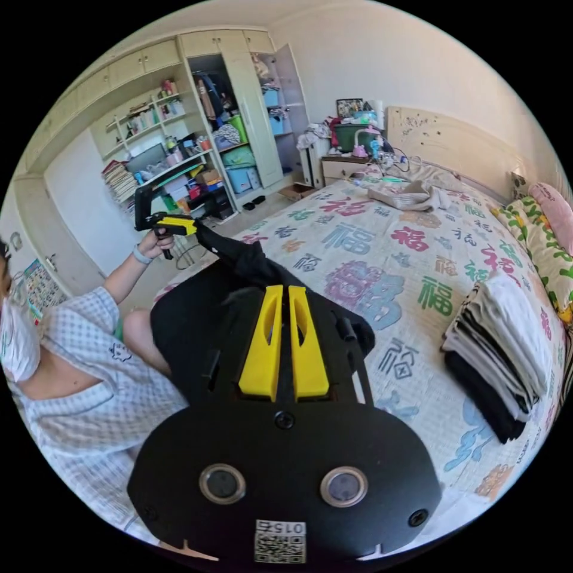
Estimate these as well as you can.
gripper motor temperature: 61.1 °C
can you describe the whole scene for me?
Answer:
it's a lived-in bedroom seen through a fisheye camera, with a big patterned bed taking up much of the right side. a person in a checked outfit and a face mask is on the left, holding up a gripper over some dark fabric. behind them are a cluttered desk, shelves and a wardrobe with its doors open.
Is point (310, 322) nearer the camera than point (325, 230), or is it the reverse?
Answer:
Point (310, 322).
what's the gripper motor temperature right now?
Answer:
the gripper motor is at 61.1 °c.
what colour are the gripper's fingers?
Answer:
bright yellow
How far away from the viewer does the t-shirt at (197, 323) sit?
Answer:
38.6cm.
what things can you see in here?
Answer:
there's a bed with a stack of folded clothes, pillows, a nightstand, an open wardrobe, shelves, a desk and a person holding a gripper.
